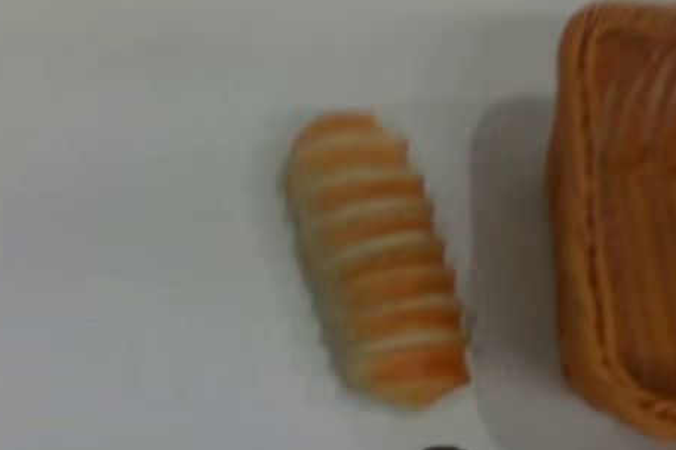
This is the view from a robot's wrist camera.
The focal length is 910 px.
Distance of the basket at <654, 163> relative to the bread at <381, 281>? (Unit: centimetres) A rough figure will do. Digits only. 17
Width of the bread greater than 9 centimeters? no
The bread length? (Unit: centimetres) A rough figure will do. Digits only. 13
